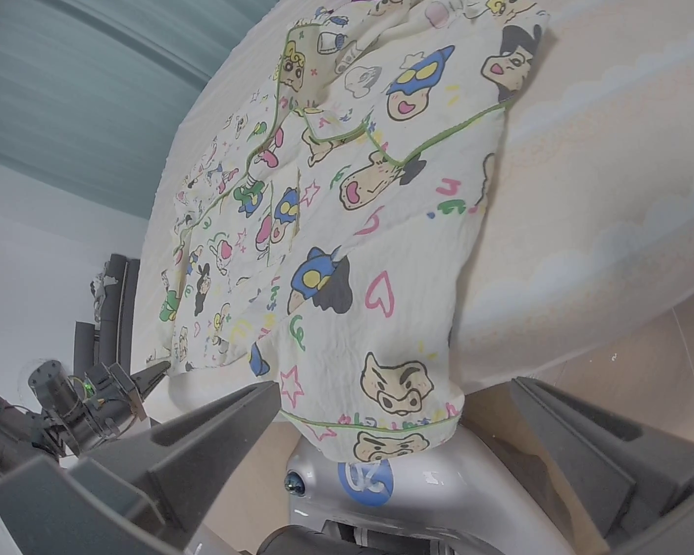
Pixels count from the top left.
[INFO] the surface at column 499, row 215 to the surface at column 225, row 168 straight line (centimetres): 39
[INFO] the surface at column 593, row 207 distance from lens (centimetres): 7
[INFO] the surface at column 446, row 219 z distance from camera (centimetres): 11
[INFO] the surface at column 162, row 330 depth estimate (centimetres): 42
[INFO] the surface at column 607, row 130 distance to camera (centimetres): 7
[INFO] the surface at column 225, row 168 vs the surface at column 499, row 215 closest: surface at column 499, row 215
